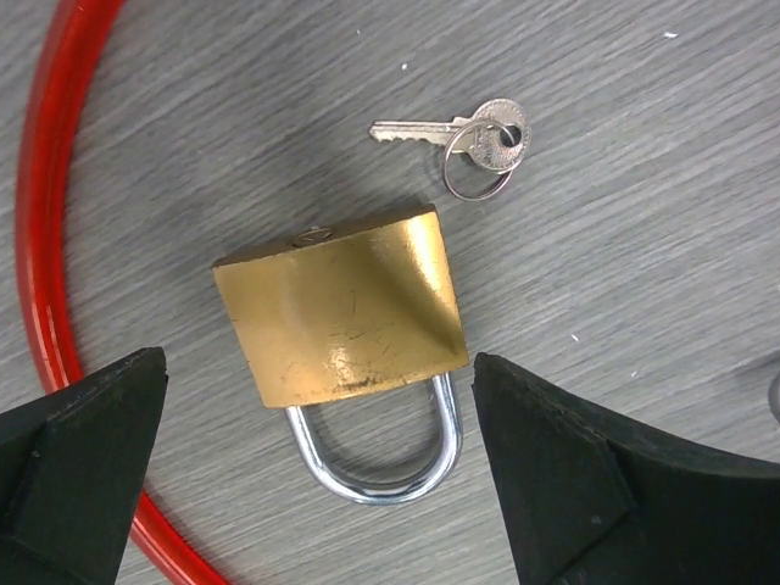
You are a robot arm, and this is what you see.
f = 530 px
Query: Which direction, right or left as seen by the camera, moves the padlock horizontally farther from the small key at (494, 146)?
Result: left
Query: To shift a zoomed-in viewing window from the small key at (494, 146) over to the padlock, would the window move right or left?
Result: left
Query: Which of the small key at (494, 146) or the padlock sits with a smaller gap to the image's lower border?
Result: the padlock
